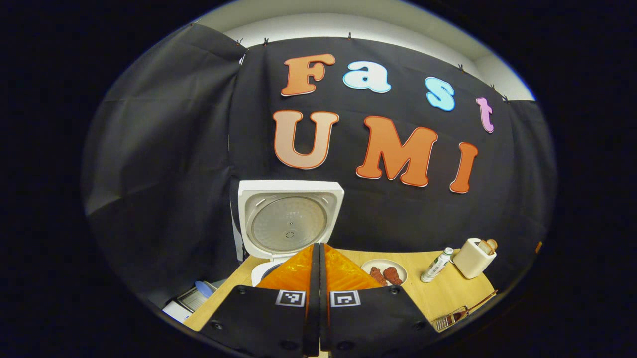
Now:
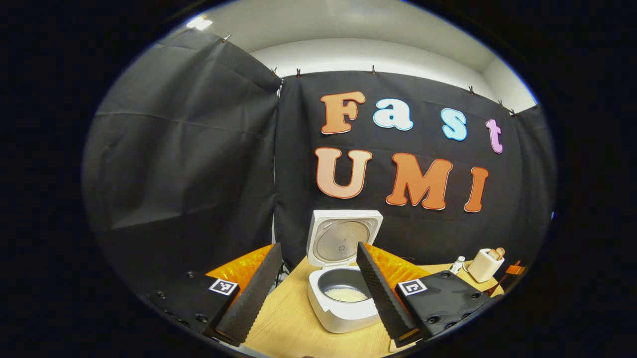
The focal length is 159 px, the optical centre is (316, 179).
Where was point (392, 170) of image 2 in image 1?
[364, 136]
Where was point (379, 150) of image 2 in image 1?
[348, 113]
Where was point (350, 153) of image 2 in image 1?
[313, 115]
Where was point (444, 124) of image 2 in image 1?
[428, 91]
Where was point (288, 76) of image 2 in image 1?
[255, 46]
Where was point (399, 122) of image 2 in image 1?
[374, 83]
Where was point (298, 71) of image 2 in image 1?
[266, 40]
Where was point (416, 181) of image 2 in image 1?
[394, 150]
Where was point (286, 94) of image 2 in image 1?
[249, 61]
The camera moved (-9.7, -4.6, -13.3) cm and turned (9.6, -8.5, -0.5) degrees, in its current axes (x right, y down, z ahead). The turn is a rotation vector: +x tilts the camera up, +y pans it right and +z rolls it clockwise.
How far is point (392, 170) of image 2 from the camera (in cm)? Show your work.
Match in image 1: (364, 136)
Lens distortion: too large to triangulate
Depth by eye: about 78.6 cm
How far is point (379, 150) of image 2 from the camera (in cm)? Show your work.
Match in image 1: (348, 113)
Lens distortion: too large to triangulate
Depth by eye: about 81.5 cm
